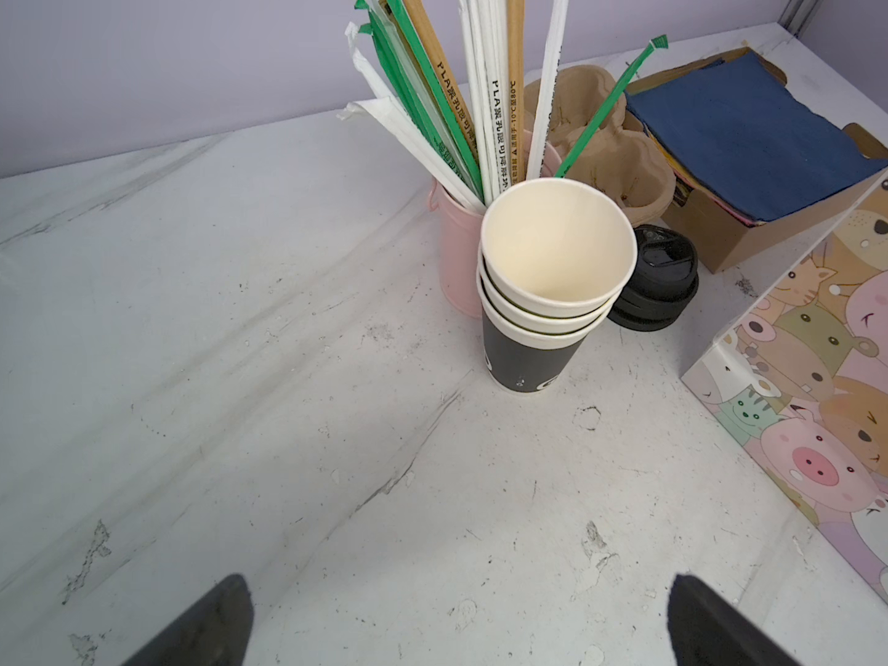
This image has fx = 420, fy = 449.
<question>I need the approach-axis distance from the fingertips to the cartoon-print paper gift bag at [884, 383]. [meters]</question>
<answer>Still 0.130 meters.</answer>
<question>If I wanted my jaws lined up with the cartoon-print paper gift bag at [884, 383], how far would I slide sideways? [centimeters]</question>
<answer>I'd say 22.3 centimeters to the right.</answer>
